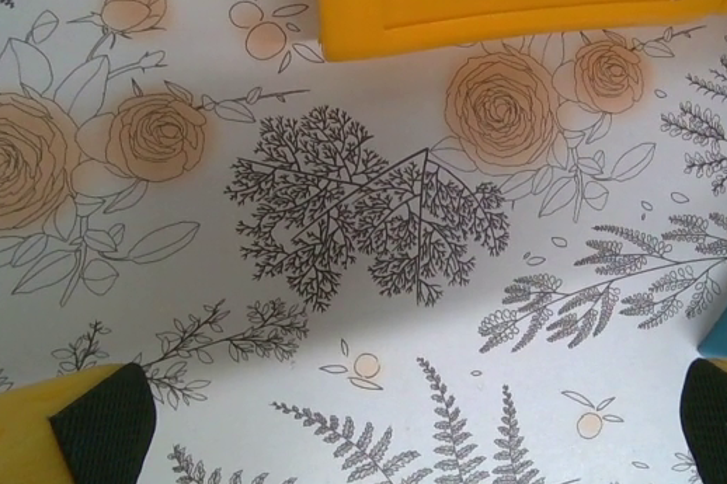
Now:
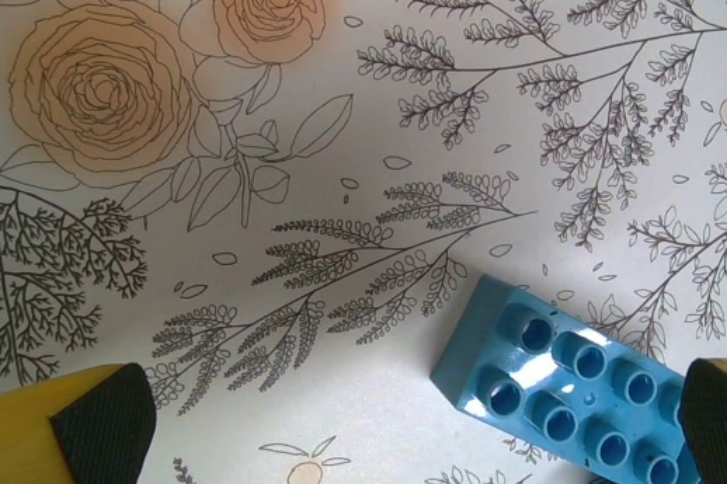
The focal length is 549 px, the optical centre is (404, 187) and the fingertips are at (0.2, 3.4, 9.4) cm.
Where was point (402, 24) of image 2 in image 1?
[691, 101]
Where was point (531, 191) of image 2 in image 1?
out of view
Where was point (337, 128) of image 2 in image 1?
[643, 165]
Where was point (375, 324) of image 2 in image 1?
[652, 315]
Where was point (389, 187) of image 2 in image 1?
[672, 214]
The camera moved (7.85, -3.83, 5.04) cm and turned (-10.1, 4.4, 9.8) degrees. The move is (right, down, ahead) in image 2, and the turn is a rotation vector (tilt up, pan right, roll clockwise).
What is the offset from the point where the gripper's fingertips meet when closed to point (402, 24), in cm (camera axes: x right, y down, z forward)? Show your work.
In image 1: (691, 101)
Lens distortion: small
Without the rotation = (691, 101) rotated by (10.1, -4.4, -9.8) degrees = (625, -42)
Shift in x = 625 - 402 = 223 px
Pixels from centre = 625 - 404 = 221 px
Depth = (focal length * move right - pixels from centre * move ahead) / shift = (549 * 7.85 - 221 * 5.04) / 223 = (4309.65 - 1113.84) / 223 = 3195.81 / 223 = 14.3 cm
Right of the camera = (x - centre x) * depth / focal length = (402 - 404) * 14.3 / 549 = -0.1 cm
Down from the camera = (y - centre y) * depth / focal length = (24 - 187) * 14.3 / 549 = -4.2 cm
Offset = (right, down, depth) - fingertips = (-0.1, -4.2, 14.3) - (0.2, 3.4, 9.4) = (-0.3, -7.6, 4.9) cm
Would closing now pinch that exact spot? no
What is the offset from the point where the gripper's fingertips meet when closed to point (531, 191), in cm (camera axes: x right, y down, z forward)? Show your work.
In image 1: out of view, so can't triangulate
Depth by eye ~ 15.0 cm
Right of the camera = (x - centre x) * depth / focal length = (531 - 404) * 15.0 / 549 = 3.5 cm
Down from the camera = (y - centre y) * depth / focal length = (191 - 187) * 15.0 / 549 = 0.1 cm
Offset = (right, down, depth) - fingertips = (3.5, 0.1, 15.0) - (0.2, 3.4, 9.4) = (3.3, -3.3, 5.6) cm
Would closing now pinch that exact spot? no
